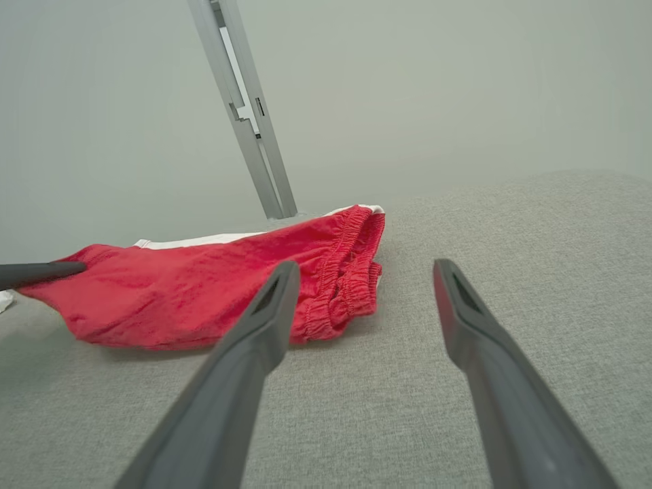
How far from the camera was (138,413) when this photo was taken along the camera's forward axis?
0.242m

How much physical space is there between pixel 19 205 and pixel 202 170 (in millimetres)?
459

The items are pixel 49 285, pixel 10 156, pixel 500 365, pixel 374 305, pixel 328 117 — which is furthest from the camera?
pixel 10 156

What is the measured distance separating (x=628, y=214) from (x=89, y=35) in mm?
890

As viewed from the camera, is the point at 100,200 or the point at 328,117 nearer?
the point at 328,117

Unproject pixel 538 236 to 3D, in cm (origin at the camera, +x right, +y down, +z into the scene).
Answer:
(20.6, -0.8, 30.8)

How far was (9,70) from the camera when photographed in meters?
0.674

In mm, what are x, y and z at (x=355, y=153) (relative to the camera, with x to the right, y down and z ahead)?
(65, -198, 721)

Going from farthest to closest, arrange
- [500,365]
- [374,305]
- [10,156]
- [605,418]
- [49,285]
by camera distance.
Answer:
[10,156]
[49,285]
[374,305]
[605,418]
[500,365]

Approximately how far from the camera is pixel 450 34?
0.600 meters

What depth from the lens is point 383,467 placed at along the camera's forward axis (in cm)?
17.7

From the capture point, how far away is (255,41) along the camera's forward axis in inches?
24.74

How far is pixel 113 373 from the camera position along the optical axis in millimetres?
280

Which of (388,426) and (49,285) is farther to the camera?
(49,285)

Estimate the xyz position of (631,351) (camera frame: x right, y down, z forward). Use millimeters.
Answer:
(191, 67, 191)

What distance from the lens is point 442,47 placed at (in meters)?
0.611

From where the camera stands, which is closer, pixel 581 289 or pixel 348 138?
pixel 581 289

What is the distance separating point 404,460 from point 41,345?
14.03 inches

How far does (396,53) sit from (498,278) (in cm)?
52.6

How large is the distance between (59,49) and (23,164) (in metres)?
0.280

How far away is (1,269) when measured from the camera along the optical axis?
285mm

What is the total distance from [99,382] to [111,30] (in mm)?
656

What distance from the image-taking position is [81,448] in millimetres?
230
